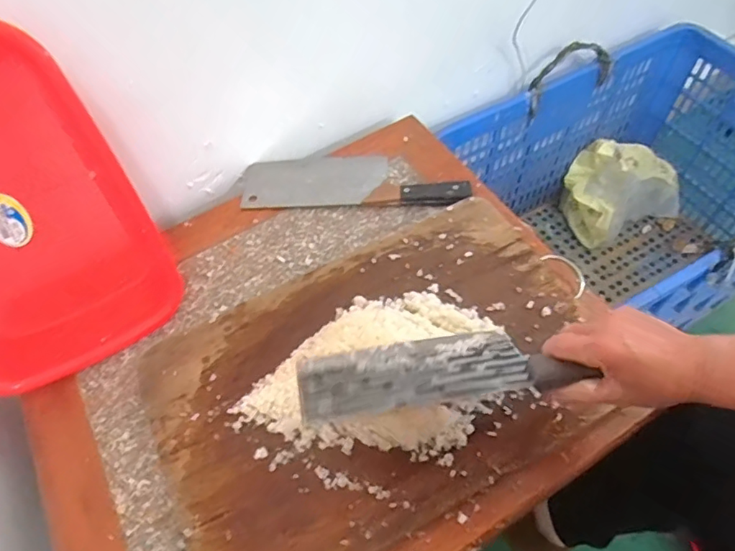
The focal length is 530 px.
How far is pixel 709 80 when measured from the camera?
1.03 metres

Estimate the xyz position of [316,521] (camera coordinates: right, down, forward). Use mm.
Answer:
(-44, 211, 451)

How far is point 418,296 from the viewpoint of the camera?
0.56 metres

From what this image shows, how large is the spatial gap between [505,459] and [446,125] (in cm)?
61.9

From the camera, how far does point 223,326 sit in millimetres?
567

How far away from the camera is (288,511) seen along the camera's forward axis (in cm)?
45.8

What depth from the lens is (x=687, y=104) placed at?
1.09m

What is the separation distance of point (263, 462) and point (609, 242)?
0.95m

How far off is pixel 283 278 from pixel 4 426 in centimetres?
37.5

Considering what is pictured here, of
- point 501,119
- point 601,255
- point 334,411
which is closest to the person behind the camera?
point 334,411

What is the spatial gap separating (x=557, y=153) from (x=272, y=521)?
3.072 feet

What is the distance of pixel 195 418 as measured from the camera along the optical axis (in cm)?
50.9

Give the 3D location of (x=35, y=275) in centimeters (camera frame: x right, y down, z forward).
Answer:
(-36.3, 0.0, 57.5)

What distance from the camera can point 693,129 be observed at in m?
1.10

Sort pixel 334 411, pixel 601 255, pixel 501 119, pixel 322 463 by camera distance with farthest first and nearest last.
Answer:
pixel 601 255
pixel 501 119
pixel 322 463
pixel 334 411

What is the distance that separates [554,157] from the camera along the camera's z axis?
1.11 m

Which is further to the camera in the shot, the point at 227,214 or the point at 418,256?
the point at 227,214

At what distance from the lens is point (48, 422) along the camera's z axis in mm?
549

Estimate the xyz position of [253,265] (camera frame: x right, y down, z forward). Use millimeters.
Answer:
(-141, -12, 647)

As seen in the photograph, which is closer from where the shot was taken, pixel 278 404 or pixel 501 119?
pixel 278 404

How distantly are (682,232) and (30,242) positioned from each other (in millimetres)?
1233

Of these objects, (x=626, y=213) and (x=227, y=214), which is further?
(x=626, y=213)

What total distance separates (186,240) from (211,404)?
246mm
